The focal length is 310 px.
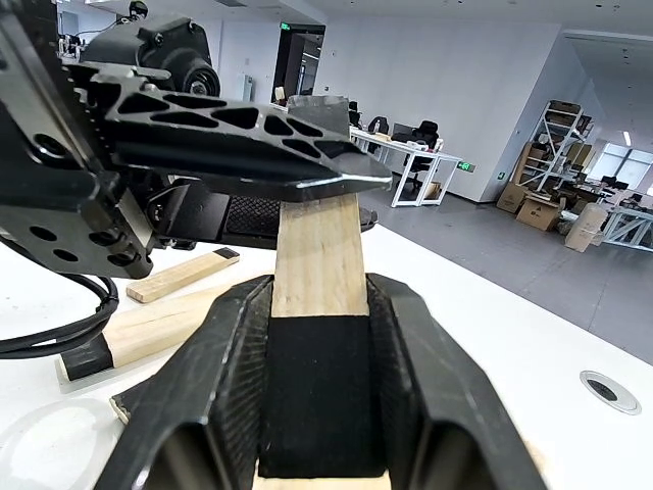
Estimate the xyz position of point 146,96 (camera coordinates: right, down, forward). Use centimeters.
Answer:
(-4.8, -4.7, 8.6)

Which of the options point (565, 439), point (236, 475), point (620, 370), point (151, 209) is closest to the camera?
point (236, 475)

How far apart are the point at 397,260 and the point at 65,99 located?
477 millimetres

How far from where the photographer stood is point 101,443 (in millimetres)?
174

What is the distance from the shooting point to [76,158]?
0.075 metres

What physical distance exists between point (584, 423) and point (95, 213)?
15.35 inches

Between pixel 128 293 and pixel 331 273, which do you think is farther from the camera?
pixel 128 293

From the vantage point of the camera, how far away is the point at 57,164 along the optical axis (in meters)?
0.076

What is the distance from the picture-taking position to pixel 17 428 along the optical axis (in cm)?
16.9

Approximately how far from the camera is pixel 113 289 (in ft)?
0.499

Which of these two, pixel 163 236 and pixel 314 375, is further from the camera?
pixel 163 236

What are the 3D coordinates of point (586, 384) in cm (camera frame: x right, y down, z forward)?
(28.2, 12.7, 33.1)

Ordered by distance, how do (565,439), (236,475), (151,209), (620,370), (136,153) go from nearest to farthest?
1. (236,475)
2. (136,153)
3. (151,209)
4. (565,439)
5. (620,370)

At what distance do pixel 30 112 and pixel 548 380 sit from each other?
1.392ft

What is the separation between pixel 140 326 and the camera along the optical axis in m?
0.235

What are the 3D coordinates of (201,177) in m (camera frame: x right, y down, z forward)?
(-0.034, -0.025, 0.087)

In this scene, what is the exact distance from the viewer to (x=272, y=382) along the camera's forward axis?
76 mm

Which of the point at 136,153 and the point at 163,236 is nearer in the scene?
the point at 136,153

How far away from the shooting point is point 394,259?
51.1 cm

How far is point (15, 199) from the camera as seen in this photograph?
0.071 meters

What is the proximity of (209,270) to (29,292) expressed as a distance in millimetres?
151

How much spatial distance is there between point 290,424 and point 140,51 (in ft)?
0.680

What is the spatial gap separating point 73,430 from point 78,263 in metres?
0.146
